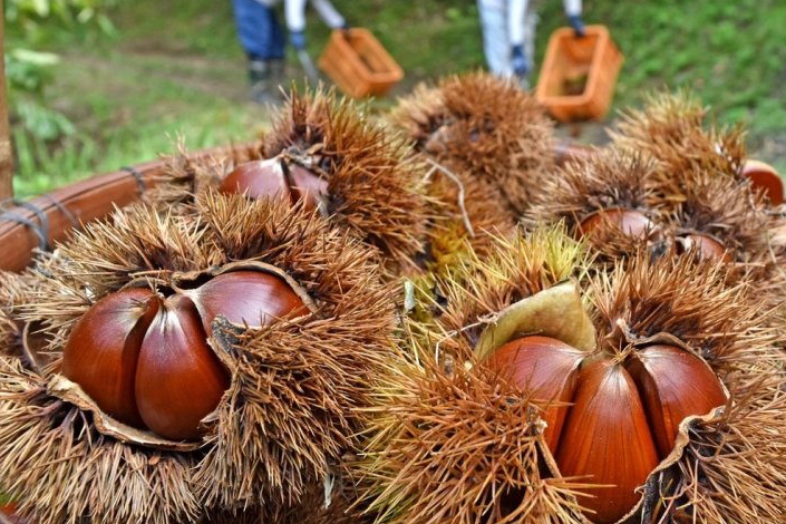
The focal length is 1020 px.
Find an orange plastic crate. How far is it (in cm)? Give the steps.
Location: (579, 74)
Edge pixels: (564, 120), (595, 25)
Size in pixels = √((595 - 564)² + (120 - 25)²) = 100 px
Actual size ≈ 43.3 cm
Depth = focal length · actual size / size in pixels = 1020 · 43.3 / 100 = 441.7 cm
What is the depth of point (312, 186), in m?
1.711
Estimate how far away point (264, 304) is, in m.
1.508
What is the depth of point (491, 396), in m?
1.421
